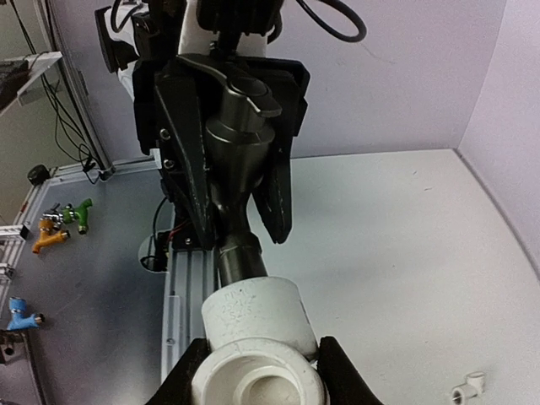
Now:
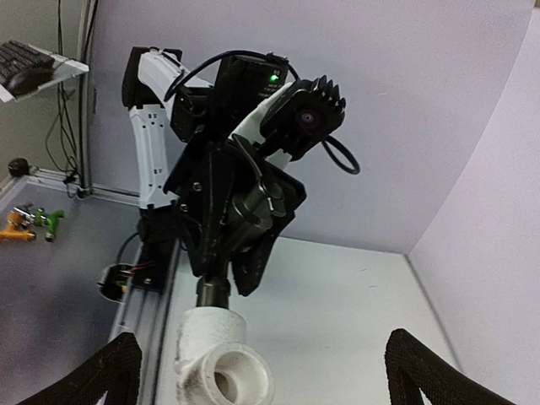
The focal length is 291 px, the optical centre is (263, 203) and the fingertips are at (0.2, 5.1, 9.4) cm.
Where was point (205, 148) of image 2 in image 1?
[154, 83]
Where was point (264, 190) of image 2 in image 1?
[236, 92]
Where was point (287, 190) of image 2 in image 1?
[282, 79]
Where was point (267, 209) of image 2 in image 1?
[254, 114]
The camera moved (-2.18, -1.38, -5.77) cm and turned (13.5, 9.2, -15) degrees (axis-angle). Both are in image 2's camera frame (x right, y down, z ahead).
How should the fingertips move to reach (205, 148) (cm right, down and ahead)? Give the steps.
In image 1: (154, 83)
Lens distortion: noticeable, but triangulation still works here
With the camera's turn undone = (154, 83) rotated by (-13.5, -9.2, 15) degrees = (135, 123)
Disparity in x = 135 - 205 = -70 px
Pixels from centre = 135 - 263 = -128 px
Depth = (focal length * move right - pixels from centre * move ahead) / disparity = (291 * (-2.18) - (-128) * (-5.77)) / (-70) = (-634.38 - 738.56) / (-70) = -1372.94 / (-70) = 19.6 cm
Right of the camera = (x - centre x) * depth / focal length = (205 - 263) * 19.6 / 291 = -3.9 cm
Down from the camera = (y - centre y) * depth / focal length = (148 - 203) * 19.6 / 291 = -3.7 cm
Offset = (right, down, depth) - fingertips = (-3.9, -3.7, 19.6) - (0.2, 5.1, 9.4) = (-4.1, -8.8, 10.2) cm
Between the fingers? no
